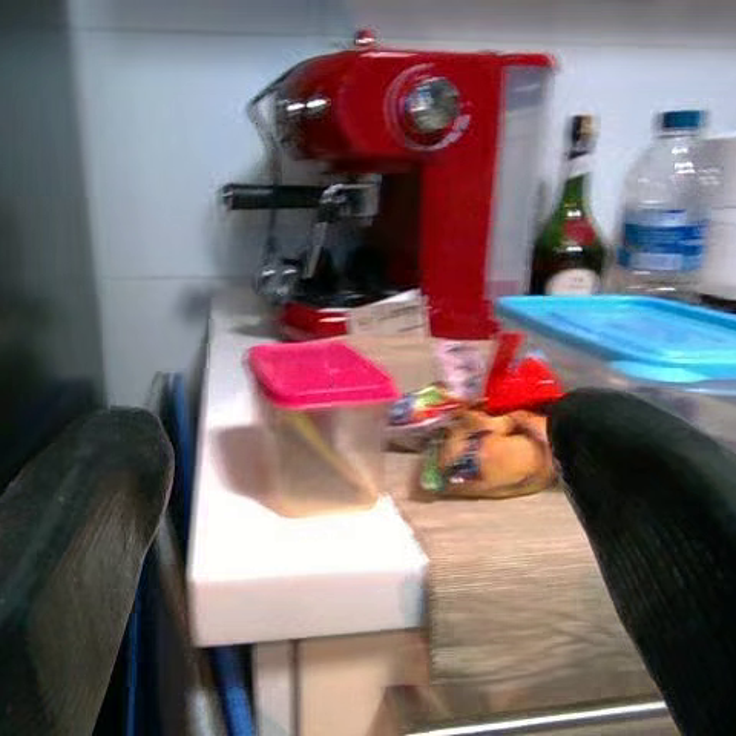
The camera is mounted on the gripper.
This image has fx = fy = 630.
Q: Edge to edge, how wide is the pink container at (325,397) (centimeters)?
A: 5.2
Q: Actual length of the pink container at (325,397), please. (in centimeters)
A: 8.5
